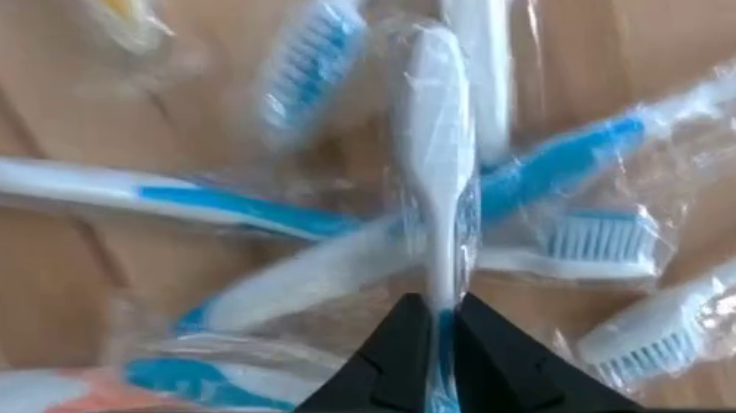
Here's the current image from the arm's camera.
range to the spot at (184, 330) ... 4.8 in
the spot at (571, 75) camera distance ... 4.4 in
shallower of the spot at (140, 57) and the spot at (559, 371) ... The spot at (559, 371)
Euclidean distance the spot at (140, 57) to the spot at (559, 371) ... 4.3 in
